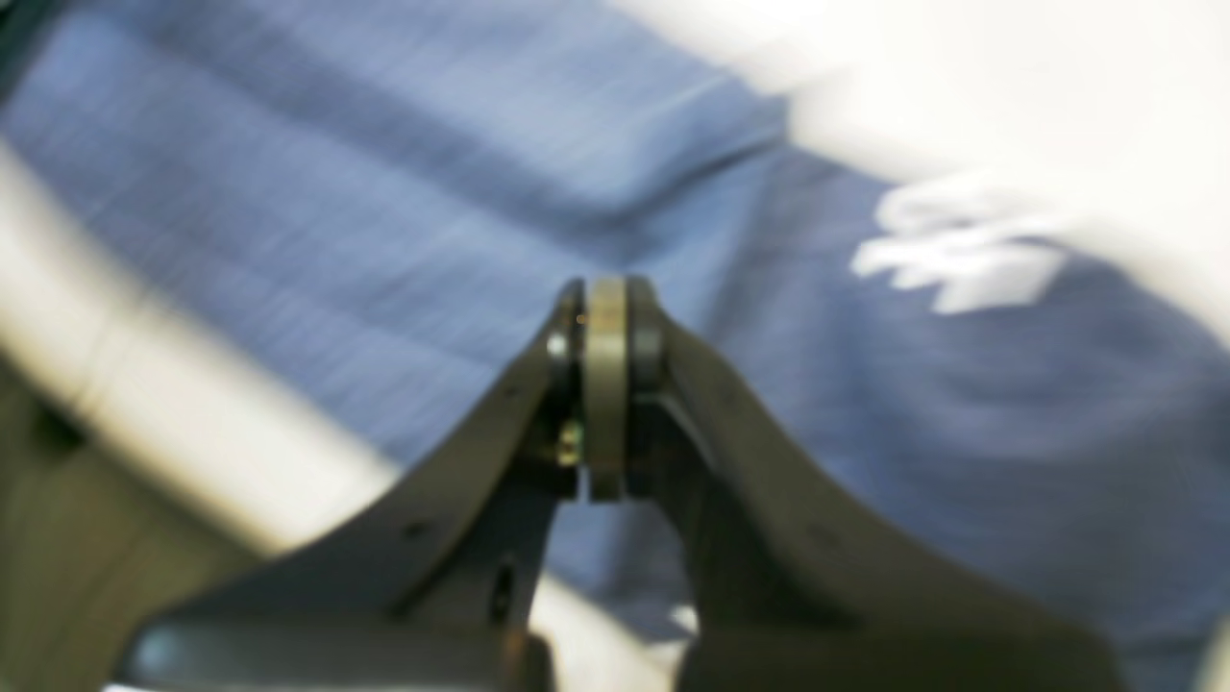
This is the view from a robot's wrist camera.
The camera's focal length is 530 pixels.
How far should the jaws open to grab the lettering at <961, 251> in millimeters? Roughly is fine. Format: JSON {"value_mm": 60}
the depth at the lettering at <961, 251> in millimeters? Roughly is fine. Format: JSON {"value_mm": 173}
